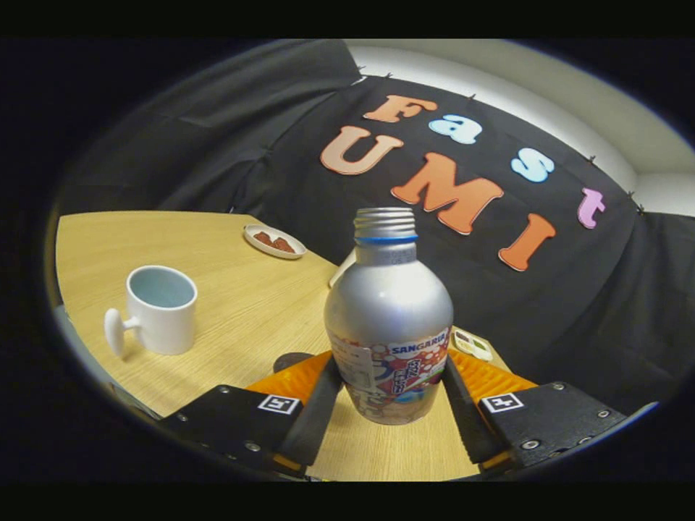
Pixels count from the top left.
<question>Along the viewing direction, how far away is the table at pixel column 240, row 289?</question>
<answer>About 0.429 metres from the camera.</answer>
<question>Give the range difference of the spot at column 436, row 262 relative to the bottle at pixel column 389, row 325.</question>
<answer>Looks like 0.770 metres.</answer>
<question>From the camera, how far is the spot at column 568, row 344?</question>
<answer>Depth: 0.635 metres.</answer>
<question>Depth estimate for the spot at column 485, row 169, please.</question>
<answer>The depth is 0.778 metres.</answer>
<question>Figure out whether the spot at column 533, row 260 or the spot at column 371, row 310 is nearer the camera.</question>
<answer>It looks like the spot at column 371, row 310 is nearer.</answer>
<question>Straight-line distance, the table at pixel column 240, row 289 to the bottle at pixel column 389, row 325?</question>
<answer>Somewhere around 0.408 metres.</answer>
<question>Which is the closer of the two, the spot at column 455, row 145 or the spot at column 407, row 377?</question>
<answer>The spot at column 407, row 377 is the nearer one.</answer>
